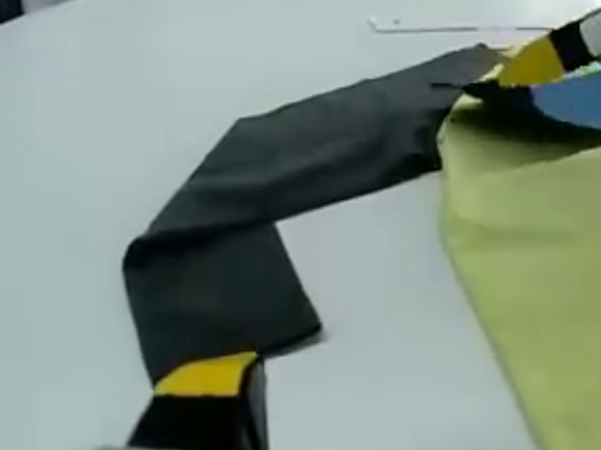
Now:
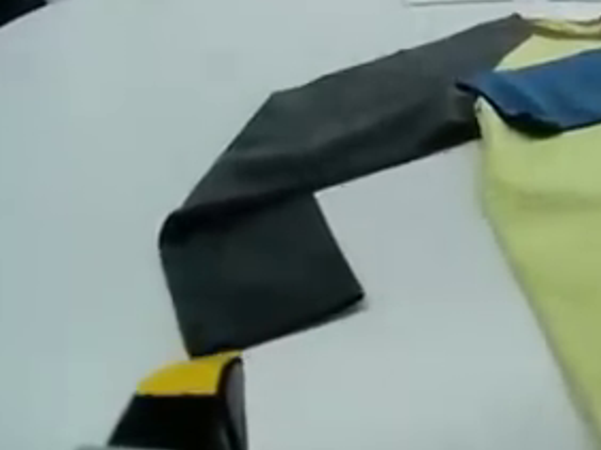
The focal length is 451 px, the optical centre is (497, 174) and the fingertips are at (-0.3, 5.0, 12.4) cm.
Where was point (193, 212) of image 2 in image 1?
[157, 238]
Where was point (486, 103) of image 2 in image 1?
[448, 134]
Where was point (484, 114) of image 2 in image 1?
[445, 145]
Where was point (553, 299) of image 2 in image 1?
[509, 334]
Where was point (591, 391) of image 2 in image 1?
[547, 425]
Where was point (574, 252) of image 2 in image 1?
[531, 286]
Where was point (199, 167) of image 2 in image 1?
[164, 194]
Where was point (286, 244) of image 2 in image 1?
[247, 273]
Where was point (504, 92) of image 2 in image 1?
[465, 124]
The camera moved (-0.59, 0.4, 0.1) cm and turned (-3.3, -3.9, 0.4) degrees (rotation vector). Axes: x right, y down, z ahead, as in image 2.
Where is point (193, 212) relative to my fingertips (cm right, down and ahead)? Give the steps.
In image 1: (157, 238)
Lens distortion: too large to triangulate
Estimated depth ≈ 20.8 cm
Right of the camera ≈ -16.9 cm
Down from the camera ≈ 2.1 cm
Offset = (right, down, depth) - fingertips = (-16.9, 2.1, 20.8) - (-0.3, 5.0, 12.4) = (-16.6, -2.9, 8.4) cm
Between the fingers? no
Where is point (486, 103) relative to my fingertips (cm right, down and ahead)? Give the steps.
In image 1: (448, 134)
Lens distortion: small
Without the rotation = (448, 134) rotated by (3.3, 3.9, -0.4) degrees = (478, 108)
Disparity in x = 478 - 486 = -8 px, too small to triangulate
Estimated depth ≈ 31.2 cm
Right of the camera = (x - centre x) · depth / focal length = (486 - 497) · 31.2 / 451 = -0.8 cm
Down from the camera = (y - centre y) · depth / focal length = (103 - 174) · 31.2 / 451 = -4.9 cm
Offset = (right, down, depth) - fingertips = (-0.8, -4.9, 31.2) - (-0.3, 5.0, 12.4) = (-0.5, -9.9, 18.8) cm
Between the fingers? no
